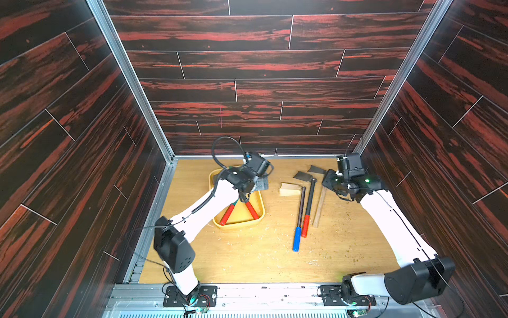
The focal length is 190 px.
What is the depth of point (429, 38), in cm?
74.3
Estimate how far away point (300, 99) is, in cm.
95.2
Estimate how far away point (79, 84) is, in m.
0.620
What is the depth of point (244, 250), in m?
0.870
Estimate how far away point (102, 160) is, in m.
0.715
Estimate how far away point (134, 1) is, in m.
0.679
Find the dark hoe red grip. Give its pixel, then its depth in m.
(298, 175), 1.069 m
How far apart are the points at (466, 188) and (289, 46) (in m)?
0.776
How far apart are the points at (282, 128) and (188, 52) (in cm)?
56.4
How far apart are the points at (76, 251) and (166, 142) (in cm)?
72.1
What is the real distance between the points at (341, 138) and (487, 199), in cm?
68.7
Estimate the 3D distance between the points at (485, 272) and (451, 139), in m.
0.409
